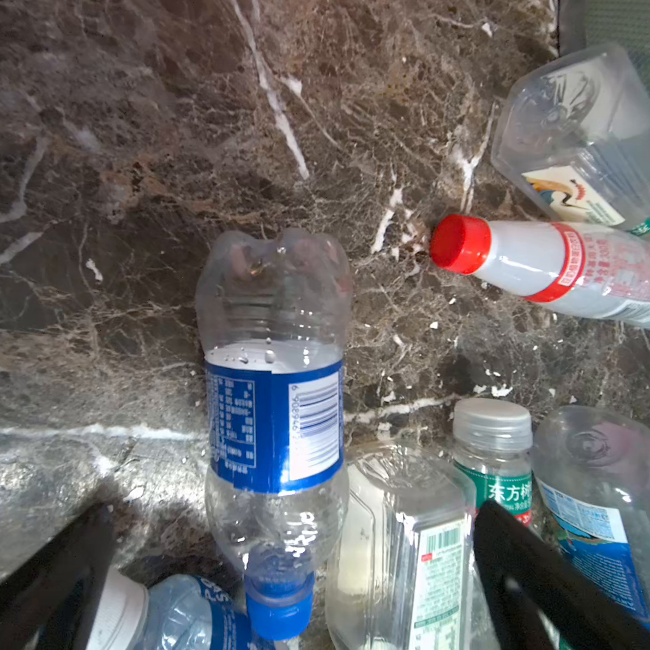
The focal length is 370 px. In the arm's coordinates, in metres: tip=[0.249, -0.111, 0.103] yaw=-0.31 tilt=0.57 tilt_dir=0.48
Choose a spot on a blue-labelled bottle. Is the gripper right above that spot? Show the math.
Blue-labelled bottle: at (271, 419)
Where the gripper would land: (237, 454)
Offset right in the picture ≈ 0.010 m
Offset up in the picture ≈ 0.013 m
Picture right, in the arm's axes = (cos(yaw), sin(yaw)) = (cos(-0.31), sin(-0.31)) = (0.952, -0.305)
Picture up, in the arm's axes = (-sin(yaw), cos(yaw)) = (0.305, 0.952)
Move = offset right · picture right + offset up · picture up = 0.010 · (0.952, -0.305) + 0.013 · (0.305, 0.952) = (0.013, 0.009) m
New position = tip + move = (0.249, -0.111) + (0.013, 0.009) = (0.262, -0.102) m
Distance to move = √(0.013² + 0.009²) = 0.016 m
Lined up (within 0.02 m)? 0.016 < 0.02, so yes
